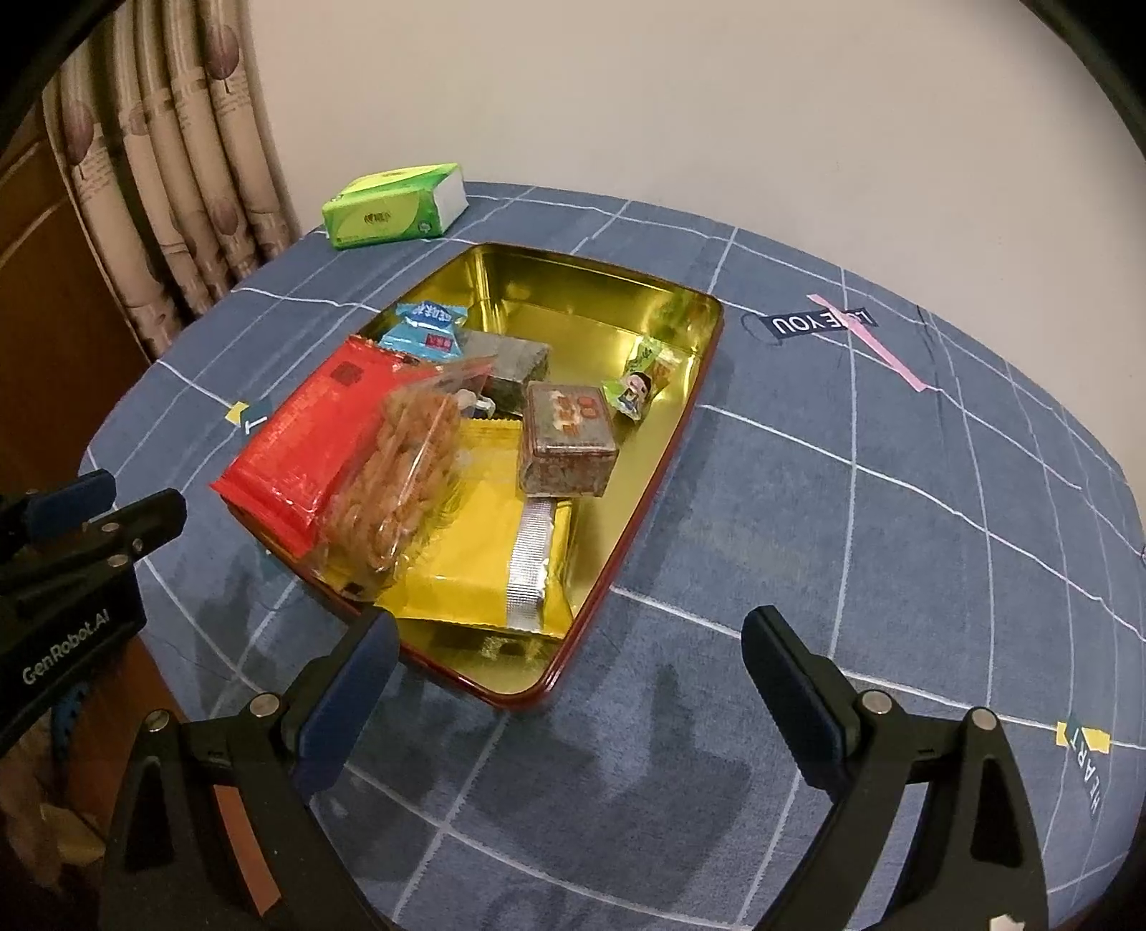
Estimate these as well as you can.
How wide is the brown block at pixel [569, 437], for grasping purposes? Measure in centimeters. 3.3 cm
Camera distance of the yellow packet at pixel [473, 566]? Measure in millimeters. 146 mm
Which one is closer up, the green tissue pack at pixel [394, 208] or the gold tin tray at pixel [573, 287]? The gold tin tray
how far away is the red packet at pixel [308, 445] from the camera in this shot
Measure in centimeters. 16.4 cm
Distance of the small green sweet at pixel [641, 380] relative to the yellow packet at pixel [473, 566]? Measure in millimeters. 141 mm
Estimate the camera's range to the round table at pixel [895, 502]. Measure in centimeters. 21.1 cm
